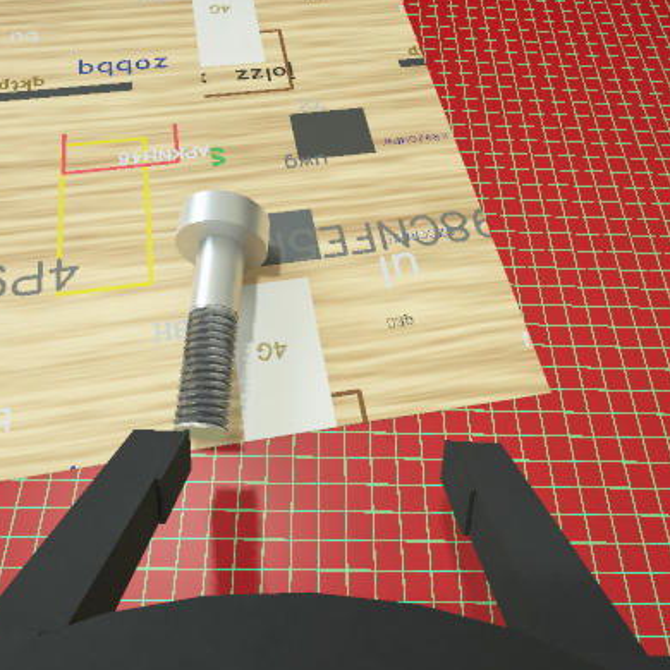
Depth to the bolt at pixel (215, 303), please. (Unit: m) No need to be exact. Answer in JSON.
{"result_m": 0.19}
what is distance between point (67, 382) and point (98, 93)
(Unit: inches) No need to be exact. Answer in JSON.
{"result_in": 7}
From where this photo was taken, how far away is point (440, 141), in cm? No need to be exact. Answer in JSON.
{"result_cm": 27}
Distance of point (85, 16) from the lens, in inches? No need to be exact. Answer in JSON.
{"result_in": 12}
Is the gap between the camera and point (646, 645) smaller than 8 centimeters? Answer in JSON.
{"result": false}
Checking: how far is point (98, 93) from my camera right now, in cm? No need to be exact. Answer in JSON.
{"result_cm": 27}
